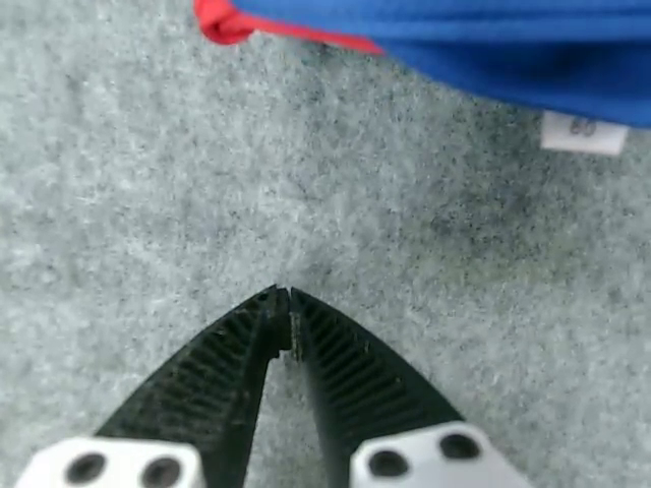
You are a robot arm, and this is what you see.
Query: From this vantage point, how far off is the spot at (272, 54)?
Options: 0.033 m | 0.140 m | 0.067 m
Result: 0.140 m
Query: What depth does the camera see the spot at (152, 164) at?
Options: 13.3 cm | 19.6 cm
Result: 13.3 cm
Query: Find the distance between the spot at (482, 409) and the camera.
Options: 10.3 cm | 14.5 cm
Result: 14.5 cm
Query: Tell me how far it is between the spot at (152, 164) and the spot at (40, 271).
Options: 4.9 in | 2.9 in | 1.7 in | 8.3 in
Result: 1.7 in
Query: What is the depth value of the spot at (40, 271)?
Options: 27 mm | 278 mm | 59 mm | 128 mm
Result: 128 mm
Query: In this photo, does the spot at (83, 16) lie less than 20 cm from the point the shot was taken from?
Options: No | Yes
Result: Yes
